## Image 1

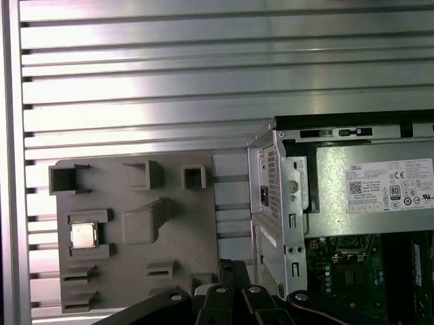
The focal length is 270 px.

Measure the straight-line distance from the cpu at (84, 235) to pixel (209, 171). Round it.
19 cm
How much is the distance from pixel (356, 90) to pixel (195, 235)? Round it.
32 cm
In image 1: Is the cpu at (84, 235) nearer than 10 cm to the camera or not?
nope
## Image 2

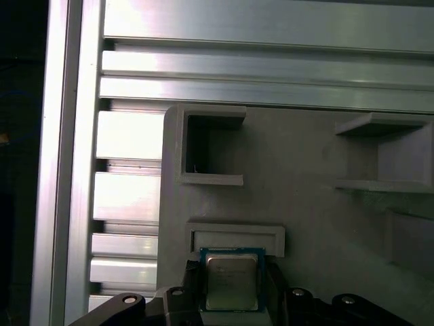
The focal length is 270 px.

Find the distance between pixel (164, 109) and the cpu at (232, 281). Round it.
11 cm
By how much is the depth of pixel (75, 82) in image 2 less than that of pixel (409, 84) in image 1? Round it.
22 cm
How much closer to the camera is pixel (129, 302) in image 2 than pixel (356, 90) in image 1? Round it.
29 cm
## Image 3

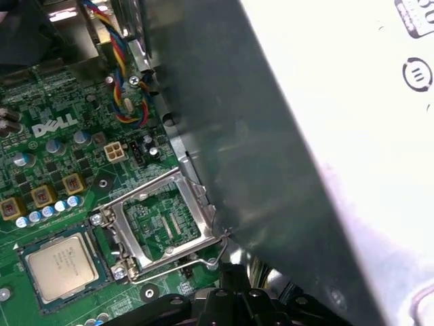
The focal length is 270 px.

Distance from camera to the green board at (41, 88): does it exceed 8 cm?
yep
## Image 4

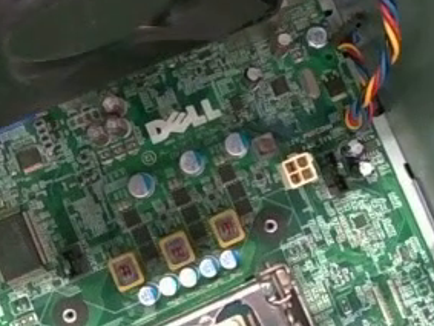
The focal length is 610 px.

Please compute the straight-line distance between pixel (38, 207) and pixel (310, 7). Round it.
12 cm
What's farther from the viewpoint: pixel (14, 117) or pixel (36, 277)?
pixel (36, 277)
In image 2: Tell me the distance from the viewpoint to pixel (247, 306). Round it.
15 cm
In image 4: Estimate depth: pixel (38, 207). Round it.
21 cm
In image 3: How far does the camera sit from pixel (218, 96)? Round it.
7 cm
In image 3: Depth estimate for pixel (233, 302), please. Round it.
10 cm
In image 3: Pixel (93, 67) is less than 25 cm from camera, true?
yep
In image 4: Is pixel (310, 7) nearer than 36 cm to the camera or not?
yep
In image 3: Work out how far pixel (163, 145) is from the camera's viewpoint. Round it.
18 cm
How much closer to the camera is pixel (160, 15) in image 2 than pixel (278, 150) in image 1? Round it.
4 cm
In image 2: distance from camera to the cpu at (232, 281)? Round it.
15 cm
